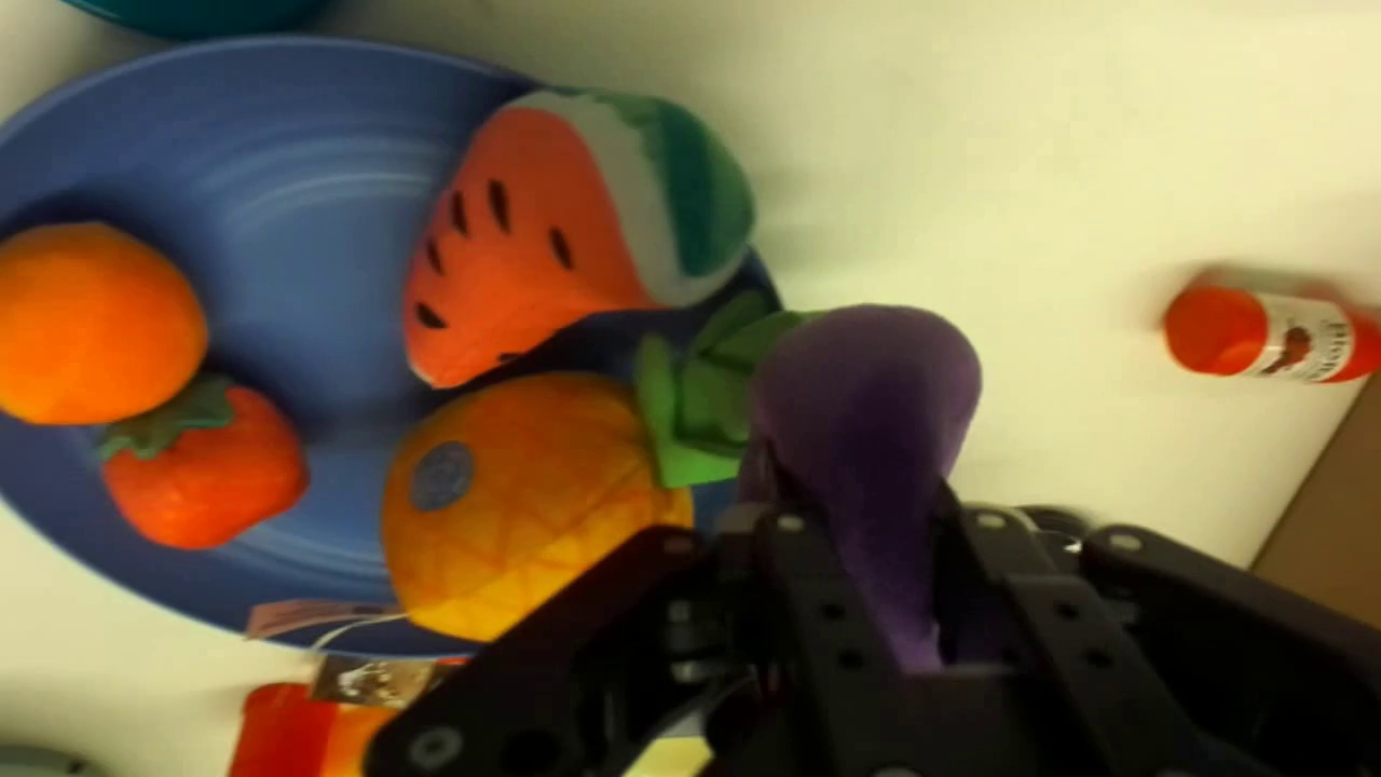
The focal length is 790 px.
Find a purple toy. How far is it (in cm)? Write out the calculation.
Position in the image: (876, 404)
Endpoints: (744, 464), (934, 493)
Size in pixels = √((934 − 744)² + (493 − 464)²) = 192 px
True size ≈ 3.8 cm
Depth = focal length × true size ÷ size in pixels = 790 × 3.8 ÷ 192 = 15.6 cm
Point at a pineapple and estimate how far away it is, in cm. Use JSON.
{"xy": [518, 501], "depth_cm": 22.4}
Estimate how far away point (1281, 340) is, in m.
0.291
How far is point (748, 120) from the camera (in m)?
0.235
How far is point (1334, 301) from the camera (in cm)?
32.3
